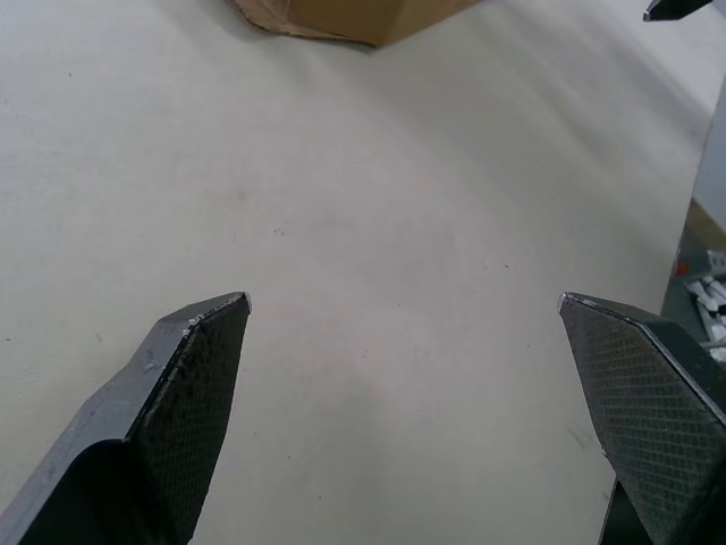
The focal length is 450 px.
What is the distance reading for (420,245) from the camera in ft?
0.487

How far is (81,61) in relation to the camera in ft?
0.406

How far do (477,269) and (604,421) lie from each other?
80 mm

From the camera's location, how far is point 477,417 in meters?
0.125

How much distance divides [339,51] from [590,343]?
14.5 centimetres

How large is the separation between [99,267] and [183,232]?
22mm

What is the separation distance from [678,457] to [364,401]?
2.70 inches

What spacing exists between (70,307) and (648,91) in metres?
0.360

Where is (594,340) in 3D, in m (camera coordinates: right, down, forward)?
(0.045, 0.013, 0.083)

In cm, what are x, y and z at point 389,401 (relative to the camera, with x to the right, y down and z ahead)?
(0.8, 3.4, 11.6)

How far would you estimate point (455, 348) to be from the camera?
13.5cm

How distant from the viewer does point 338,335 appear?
4.71 inches

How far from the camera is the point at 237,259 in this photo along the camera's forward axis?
0.118m

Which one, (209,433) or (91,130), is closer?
(209,433)

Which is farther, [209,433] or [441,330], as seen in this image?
[441,330]

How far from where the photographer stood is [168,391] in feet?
0.203

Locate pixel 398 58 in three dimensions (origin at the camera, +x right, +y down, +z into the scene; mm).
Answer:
(17, -92, 191)

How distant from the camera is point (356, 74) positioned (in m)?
0.174

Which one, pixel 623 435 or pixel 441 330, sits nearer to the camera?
pixel 623 435

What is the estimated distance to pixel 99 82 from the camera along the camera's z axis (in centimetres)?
12.4

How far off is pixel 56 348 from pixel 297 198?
74mm
